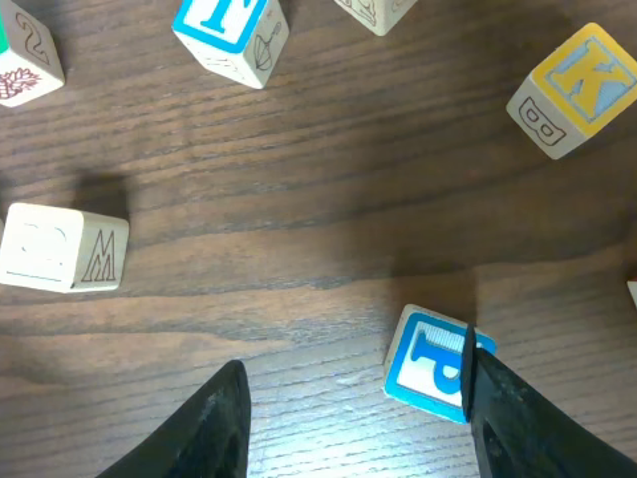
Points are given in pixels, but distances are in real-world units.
line length point (344, 247) to point (227, 140)	6.8 cm.
sensor-to-point (332, 275) distance	17.6 cm.
point (413, 412) z-depth	16.6 cm.
measured depth of point (227, 140)	18.7 cm.
point (571, 428) camera distance	5.9 cm.
camera-to-point (344, 247) distance	17.6 cm.
